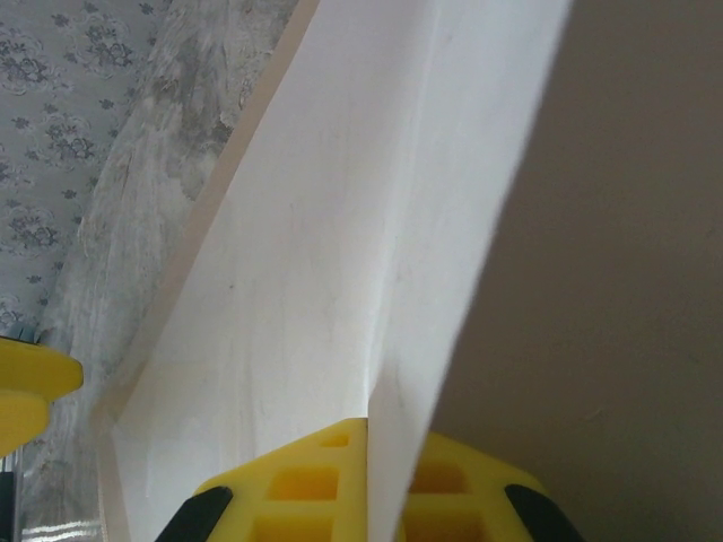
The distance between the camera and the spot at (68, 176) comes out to 513 mm.
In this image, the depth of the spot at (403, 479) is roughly 71 mm.
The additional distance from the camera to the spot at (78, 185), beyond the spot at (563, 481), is 447 mm.
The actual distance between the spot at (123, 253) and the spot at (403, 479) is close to 316 mm.
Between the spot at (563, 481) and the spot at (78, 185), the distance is 600 mm.
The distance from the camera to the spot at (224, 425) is 162 mm.
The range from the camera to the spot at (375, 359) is 114 mm.
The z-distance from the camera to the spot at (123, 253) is 324 mm.
